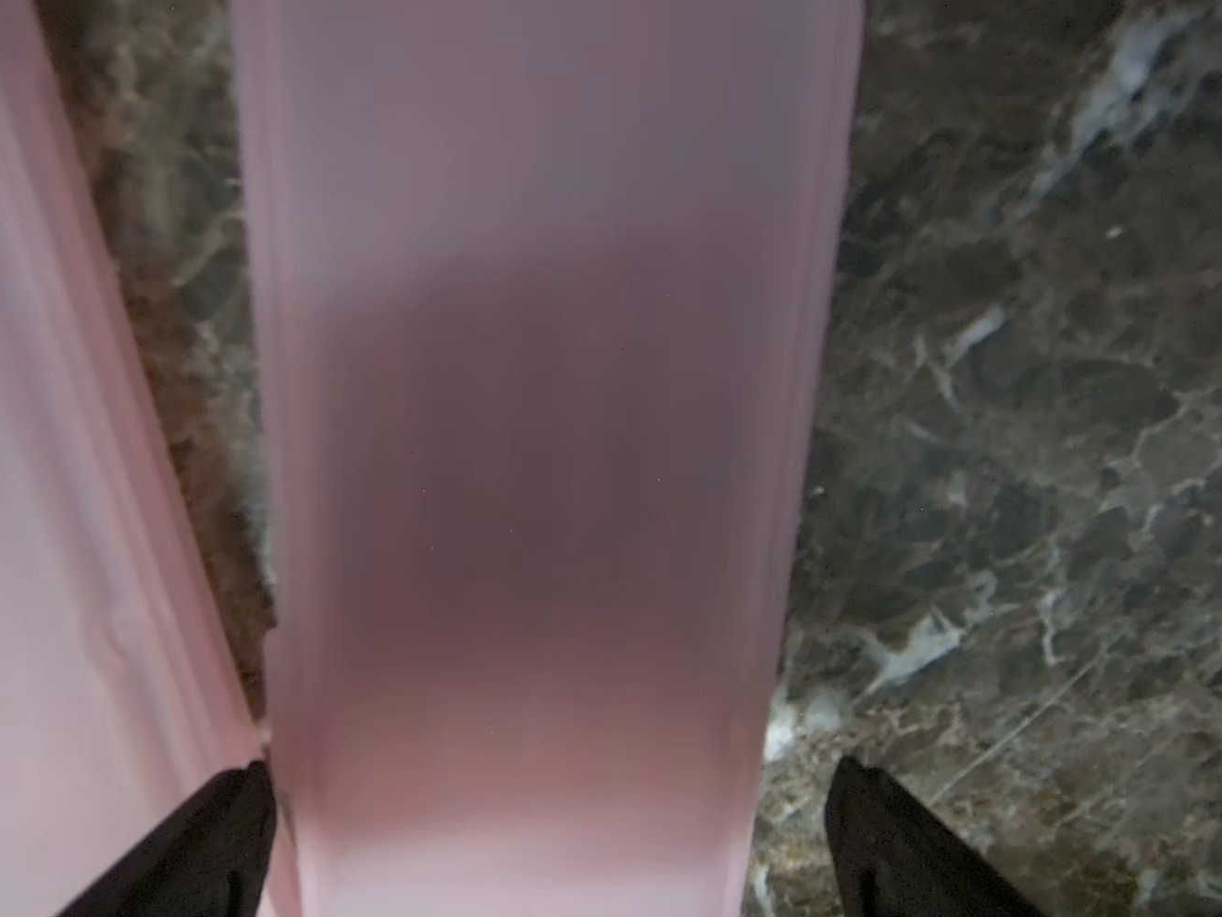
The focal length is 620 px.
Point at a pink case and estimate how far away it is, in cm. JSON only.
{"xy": [548, 65], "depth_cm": 8.9}
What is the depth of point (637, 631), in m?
0.112
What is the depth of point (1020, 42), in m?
0.091
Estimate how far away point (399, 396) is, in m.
0.099
